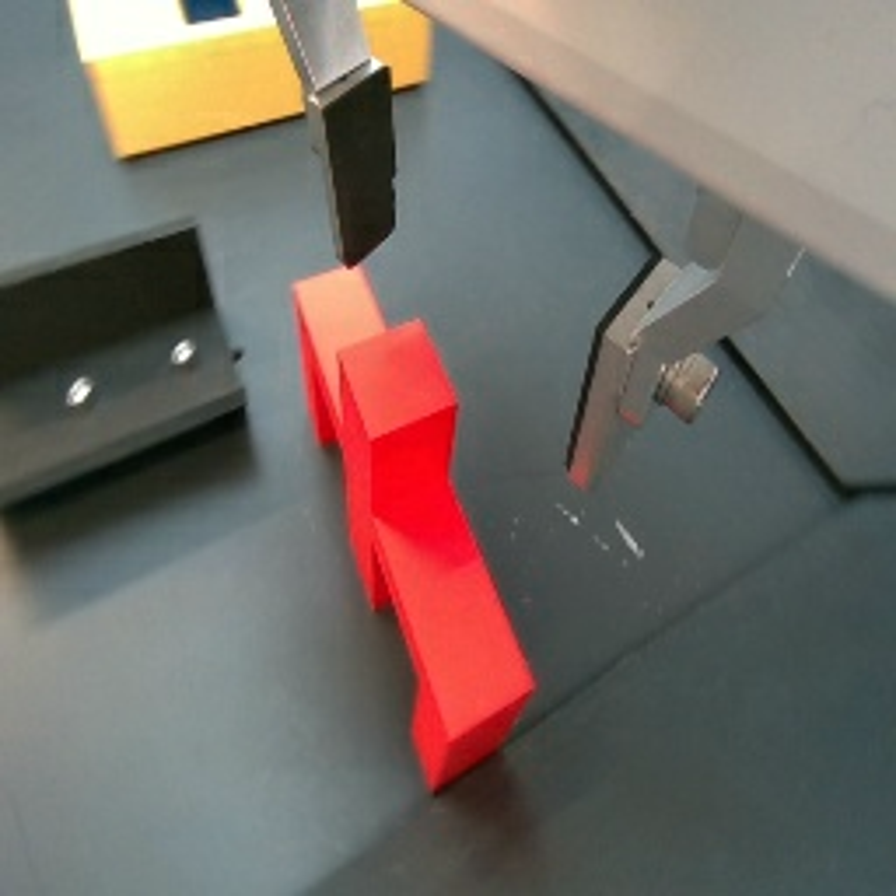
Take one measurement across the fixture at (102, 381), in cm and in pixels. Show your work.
Physical size ≈ 8.8 cm
Opposite edges: (61, 256), (127, 455)
Size in pixels = √((127 - 61)² + (455 - 256)²) = 210 px
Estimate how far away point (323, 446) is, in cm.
28.1
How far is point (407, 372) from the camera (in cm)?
17.7
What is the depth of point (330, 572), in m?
0.252
